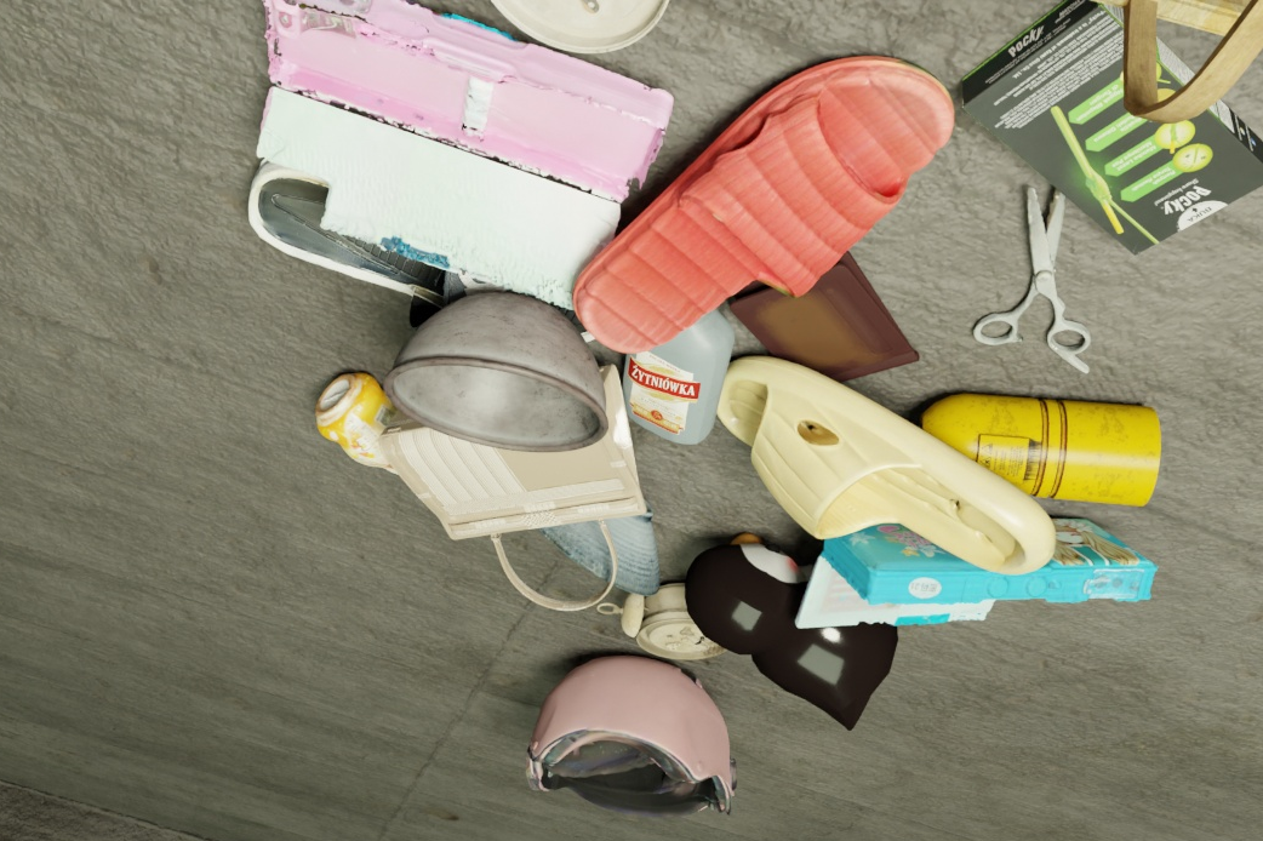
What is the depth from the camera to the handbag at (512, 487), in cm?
85.8
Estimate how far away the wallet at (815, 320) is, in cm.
76.2
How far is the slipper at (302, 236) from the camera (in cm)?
76.3
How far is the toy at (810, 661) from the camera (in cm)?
97.5
